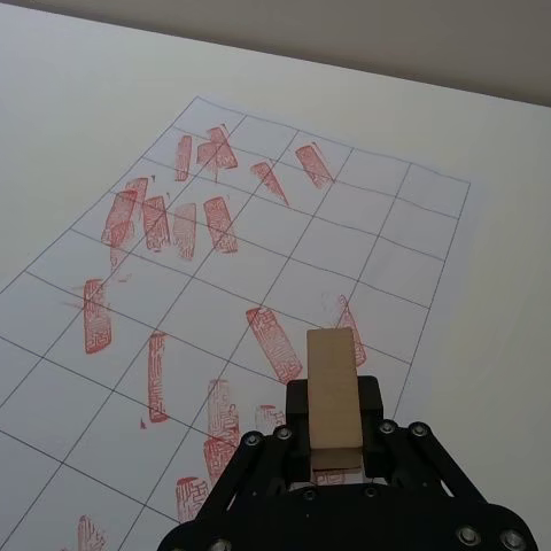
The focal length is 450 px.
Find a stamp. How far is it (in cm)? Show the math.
Position in the image: (271, 338)
Opposite edges: (262, 349), (286, 336)
Span in pixels = sqrt((286 - 262)**2 + (349 - 336)**2) = 27 px
True span ~ 1.4 cm
Depth = focal length * true span / span in pixels = 450 * 1.4 / 27 = 23.3 cm
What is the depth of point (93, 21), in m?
0.380
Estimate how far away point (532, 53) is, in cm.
31.4
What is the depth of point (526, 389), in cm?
22.1
